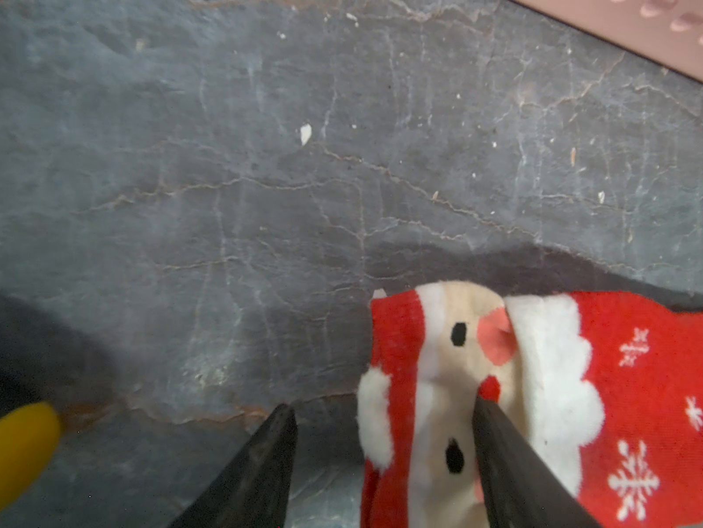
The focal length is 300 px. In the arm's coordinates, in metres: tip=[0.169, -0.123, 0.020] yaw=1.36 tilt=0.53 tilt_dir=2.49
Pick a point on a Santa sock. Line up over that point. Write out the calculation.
Santa sock: at (649, 398)
Where the gripper would land: (382, 423)
Gap right in the picture: about 0.096 m
Gap up in the picture: about 0.002 m
Picture right, in the arm's axes = (cos(yaw), sin(yaw)) = (cos(1.36), sin(1.36)) = (0.209, 0.978)
Picture up, in the arm's axes = (-sin(yaw), cos(yaw)) = (-0.978, 0.209)
Move = gap right * picture right + gap up * picture up = 0.096 * (0.209, 0.978) + 0.002 * (-0.978, 0.209) = (0.018, 0.094) m
Goal = tip + move = (0.169, -0.123) + (0.018, 0.094) = (0.187, -0.029) m
Length of the move = sqrt(0.018^2 + 0.094^2) = 0.096 m
Already lined up (within 0.02 m)? 0.096 >= 0.02, so no
